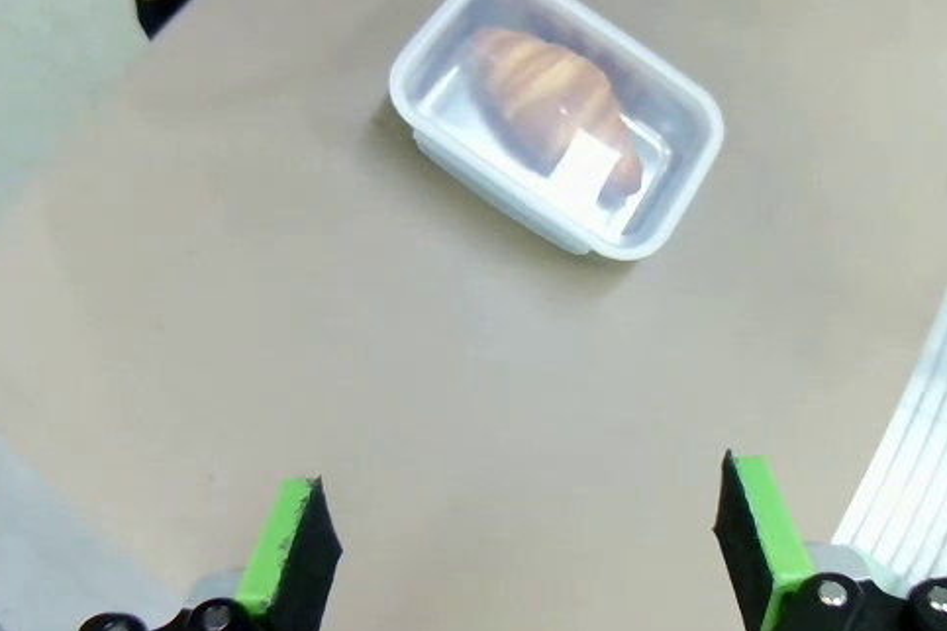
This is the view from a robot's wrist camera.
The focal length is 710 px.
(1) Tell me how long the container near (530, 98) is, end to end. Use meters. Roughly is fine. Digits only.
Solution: 0.20
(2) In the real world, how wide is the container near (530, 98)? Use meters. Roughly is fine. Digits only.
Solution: 0.14
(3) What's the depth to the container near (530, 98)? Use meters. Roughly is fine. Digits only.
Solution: 0.44
